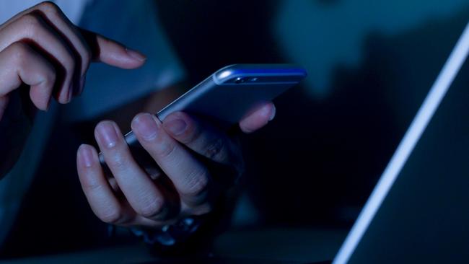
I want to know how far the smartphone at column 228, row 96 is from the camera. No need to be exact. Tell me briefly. Close to 48 cm.
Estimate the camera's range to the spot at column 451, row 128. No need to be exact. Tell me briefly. I'd say 35 cm.
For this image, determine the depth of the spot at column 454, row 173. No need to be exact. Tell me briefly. It's 36 cm away.
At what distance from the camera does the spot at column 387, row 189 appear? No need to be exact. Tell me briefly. 34 cm, roughly.
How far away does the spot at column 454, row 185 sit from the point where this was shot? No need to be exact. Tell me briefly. The spot at column 454, row 185 sits about 36 cm away.
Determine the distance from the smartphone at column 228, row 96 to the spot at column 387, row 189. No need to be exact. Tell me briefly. Looks like 17 cm.
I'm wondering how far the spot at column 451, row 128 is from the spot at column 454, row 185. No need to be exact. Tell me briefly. They're about 3 cm apart.
